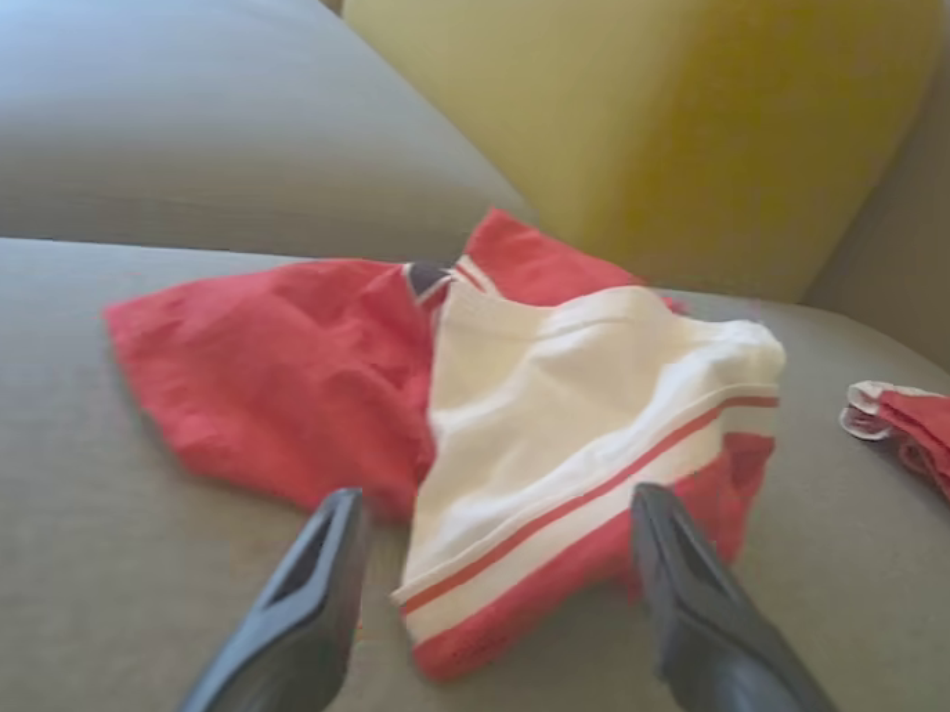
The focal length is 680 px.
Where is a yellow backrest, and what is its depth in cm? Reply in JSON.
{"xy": [676, 64], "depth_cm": 59.5}
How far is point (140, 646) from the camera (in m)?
0.18
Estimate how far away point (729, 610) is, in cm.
7.6
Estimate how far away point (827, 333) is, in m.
0.57
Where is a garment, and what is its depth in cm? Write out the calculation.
Position in the image: (491, 386)
Endpoints: (263, 493), (778, 372)
Size in the image = sqrt((778 - 263)^2 + (493 - 372)^2) = 529 px
Real size ≈ 17.5 cm
Distance from the camera = focal length * real size / size in the image = 680 * 17.5 / 529 = 22.5 cm
